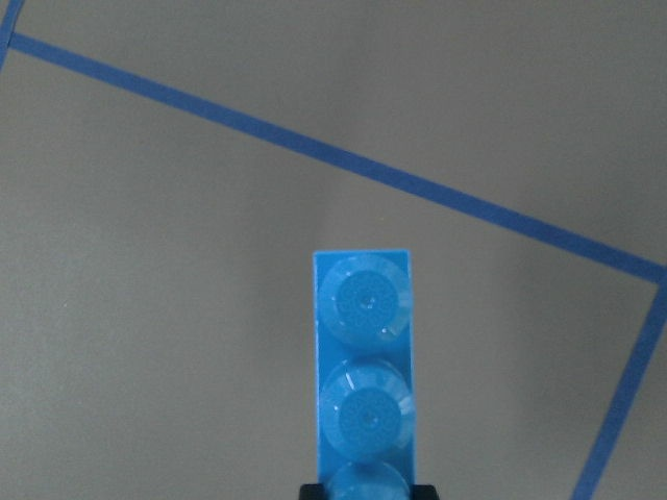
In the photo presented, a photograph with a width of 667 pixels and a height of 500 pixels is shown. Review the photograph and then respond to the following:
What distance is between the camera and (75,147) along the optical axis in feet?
0.945

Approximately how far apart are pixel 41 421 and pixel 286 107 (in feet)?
0.771

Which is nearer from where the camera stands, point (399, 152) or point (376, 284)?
point (376, 284)

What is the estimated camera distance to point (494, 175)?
0.266 m

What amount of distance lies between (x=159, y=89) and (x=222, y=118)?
0.042 meters

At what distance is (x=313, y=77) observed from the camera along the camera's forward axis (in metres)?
0.277

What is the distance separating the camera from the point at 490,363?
26.3cm

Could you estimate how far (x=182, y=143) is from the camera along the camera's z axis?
0.925 feet

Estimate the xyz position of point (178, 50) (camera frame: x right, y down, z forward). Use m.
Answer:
(-0.091, -0.119, 0.284)

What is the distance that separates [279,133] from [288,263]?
7.4cm

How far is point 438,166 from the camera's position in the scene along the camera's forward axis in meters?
0.269

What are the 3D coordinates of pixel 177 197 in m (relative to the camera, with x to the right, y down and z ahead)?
(-0.091, -0.032, 0.282)

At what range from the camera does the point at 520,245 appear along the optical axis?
0.262 m

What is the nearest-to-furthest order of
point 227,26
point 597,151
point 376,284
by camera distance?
point 376,284
point 597,151
point 227,26

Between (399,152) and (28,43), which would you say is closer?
(399,152)

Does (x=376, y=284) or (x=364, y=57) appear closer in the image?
(x=376, y=284)

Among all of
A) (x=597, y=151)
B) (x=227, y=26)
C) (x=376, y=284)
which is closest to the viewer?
(x=376, y=284)

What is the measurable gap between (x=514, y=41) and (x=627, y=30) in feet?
0.199

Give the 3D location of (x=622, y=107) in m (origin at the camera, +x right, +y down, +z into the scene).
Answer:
(0.156, -0.078, 0.260)

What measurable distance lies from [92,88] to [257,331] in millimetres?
175

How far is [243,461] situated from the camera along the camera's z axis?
0.275 metres

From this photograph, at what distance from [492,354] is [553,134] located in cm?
12.4

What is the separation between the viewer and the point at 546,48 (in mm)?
265
